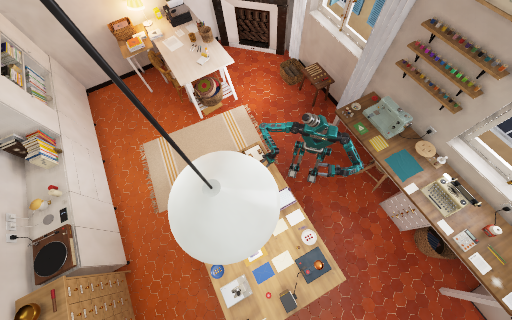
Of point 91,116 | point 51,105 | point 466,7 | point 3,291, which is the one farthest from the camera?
point 91,116

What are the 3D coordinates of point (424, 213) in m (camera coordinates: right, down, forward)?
(1.604, 0.509, 2.021)

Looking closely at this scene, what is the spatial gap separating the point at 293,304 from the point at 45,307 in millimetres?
1963

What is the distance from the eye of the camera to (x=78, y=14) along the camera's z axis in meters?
3.00

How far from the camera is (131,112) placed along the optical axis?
3695mm

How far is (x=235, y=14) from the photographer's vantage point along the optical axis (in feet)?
12.03

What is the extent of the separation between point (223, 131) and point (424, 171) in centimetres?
263.8

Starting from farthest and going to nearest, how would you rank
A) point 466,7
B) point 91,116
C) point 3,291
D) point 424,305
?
point 91,116, point 424,305, point 3,291, point 466,7

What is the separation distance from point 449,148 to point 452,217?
678 mm

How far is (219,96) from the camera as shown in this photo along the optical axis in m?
3.36

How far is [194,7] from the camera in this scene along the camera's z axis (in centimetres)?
362.9

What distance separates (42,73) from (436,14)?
461.5cm

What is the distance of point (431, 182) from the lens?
212.1cm

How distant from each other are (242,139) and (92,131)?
2348 mm

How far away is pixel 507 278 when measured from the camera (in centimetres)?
177.4

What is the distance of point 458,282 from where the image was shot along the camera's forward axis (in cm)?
241.5

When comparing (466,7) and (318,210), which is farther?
(318,210)

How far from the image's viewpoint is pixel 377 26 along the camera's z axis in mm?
2153

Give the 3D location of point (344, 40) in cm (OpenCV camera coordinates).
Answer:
(116.2, -156.9, 278.7)

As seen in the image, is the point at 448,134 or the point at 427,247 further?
the point at 427,247

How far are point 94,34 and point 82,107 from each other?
3.731ft

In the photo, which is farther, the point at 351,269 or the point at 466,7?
the point at 351,269

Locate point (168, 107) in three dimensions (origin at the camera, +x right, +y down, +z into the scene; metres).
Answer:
(-1.522, -0.913, 3.692)
